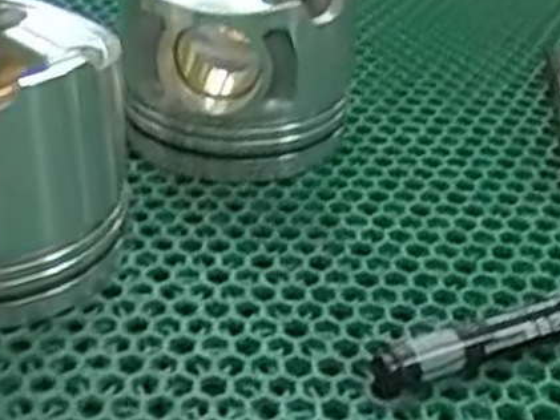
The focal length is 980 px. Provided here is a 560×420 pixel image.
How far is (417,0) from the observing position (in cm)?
63.3

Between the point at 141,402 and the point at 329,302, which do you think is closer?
the point at 141,402

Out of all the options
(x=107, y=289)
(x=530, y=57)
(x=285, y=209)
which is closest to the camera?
(x=107, y=289)

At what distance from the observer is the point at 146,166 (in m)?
0.450

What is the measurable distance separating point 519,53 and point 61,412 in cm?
35.7

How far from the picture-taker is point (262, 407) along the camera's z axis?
33.5cm

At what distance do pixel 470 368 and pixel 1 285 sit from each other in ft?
0.554

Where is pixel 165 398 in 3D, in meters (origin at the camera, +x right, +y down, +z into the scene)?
(-0.039, 0.064, 0.335)

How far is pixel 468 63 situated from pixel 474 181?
0.408 ft

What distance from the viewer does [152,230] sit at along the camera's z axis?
411 mm

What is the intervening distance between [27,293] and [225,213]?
4.07 inches

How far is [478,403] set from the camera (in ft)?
1.127

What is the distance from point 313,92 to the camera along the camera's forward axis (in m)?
0.438

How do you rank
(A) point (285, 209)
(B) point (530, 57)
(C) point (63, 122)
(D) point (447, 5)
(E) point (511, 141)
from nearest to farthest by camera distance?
(C) point (63, 122) → (A) point (285, 209) → (E) point (511, 141) → (B) point (530, 57) → (D) point (447, 5)

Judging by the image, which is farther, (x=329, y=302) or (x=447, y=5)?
(x=447, y=5)

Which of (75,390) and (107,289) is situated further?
(107,289)

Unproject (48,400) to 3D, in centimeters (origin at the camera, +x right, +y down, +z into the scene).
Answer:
(-7.8, 6.5, 33.1)

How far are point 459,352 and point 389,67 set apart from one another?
0.239 meters

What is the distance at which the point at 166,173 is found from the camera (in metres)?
0.446

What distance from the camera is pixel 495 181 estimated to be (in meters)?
0.459

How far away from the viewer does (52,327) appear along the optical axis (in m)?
0.360

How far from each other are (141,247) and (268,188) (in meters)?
0.070

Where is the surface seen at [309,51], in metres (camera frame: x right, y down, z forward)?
(0.013, -0.068, 0.420)
